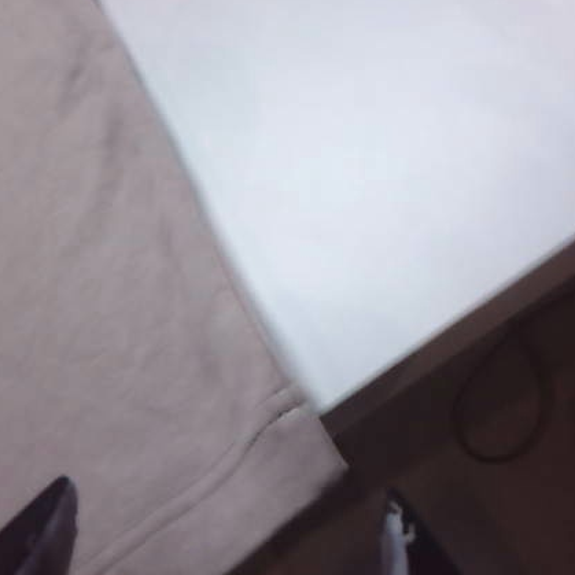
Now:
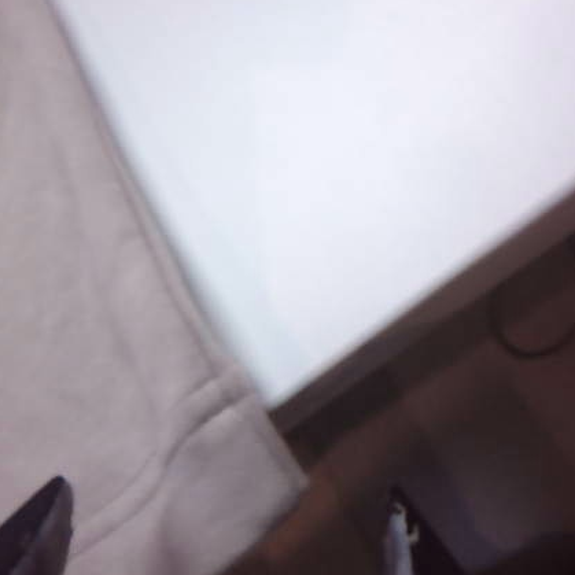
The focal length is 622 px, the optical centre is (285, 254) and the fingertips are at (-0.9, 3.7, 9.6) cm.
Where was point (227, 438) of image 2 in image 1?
[295, 427]
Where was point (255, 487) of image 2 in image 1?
[312, 462]
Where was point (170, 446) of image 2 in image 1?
[252, 435]
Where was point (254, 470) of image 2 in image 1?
[313, 451]
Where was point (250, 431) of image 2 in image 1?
[311, 424]
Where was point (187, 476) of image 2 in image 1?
[264, 455]
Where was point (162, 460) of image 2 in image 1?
[243, 446]
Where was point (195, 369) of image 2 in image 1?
[273, 380]
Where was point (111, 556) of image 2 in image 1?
[188, 528]
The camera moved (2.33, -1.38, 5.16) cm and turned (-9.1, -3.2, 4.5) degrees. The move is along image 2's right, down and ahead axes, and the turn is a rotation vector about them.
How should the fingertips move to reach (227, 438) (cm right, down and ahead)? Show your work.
Match in image 1: (295, 427)
Lens distortion: small
With the camera's turn undone = (295, 427) rotated by (9.1, 3.2, -4.5) degrees = (338, 322)
Parallax in y = 322 - 438 = -116 px
Pixels from centre = 322 - 254 = 68 px
Depth = (focal length × move down - pixels from centre × move ahead) / parallax = (622 × (-1.38) - 68 × 5.16) / (-116) = (-858.36 - 350.88) / (-116) = -1209.24 / (-116) = 10.4 cm
Right of the camera = (x - centre x) × depth / focal length = (227 - 285) × 10.4 / 622 = -1.0 cm
Down from the camera = (y - centre y) × depth / focal length = (438 - 254) × 10.4 / 622 = 3.1 cm
Offset = (right, down, depth) - fingertips = (-1.0, 3.1, 10.4) - (-0.9, 3.7, 9.6) = (-0.1, -0.6, 0.8) cm
Would closing now pinch that exact spot? maybe
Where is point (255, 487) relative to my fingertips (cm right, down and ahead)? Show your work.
Match in image 1: (312, 462)
Lens distortion: small
With the camera's turn undone = (312, 462) rotated by (9.1, 3.2, -4.5) degrees = (357, 354)
Parallax in y = 354 - 487 = -133 px
Pixels from centre = 354 - 254 = 100 px
Depth = (focal length × move down - pixels from centre × move ahead) / parallax = (622 × (-1.38) - 100 × 5.16) / (-133) = (-858.36 - 516) / (-133) = -1374.36 / (-133) = 10.3 cm
Right of the camera = (x - centre x) × depth / focal length = (255 - 285) × 10.3 / 622 = -0.5 cm
Down from the camera = (y - centre y) × depth / focal length = (487 - 254) × 10.3 / 622 = 3.9 cm
Offset = (right, down, depth) - fingertips = (-0.5, 3.9, 10.3) - (-0.9, 3.7, 9.6) = (0.4, 0.2, 0.7) cm
Would closing now pinch that exact spot? maybe
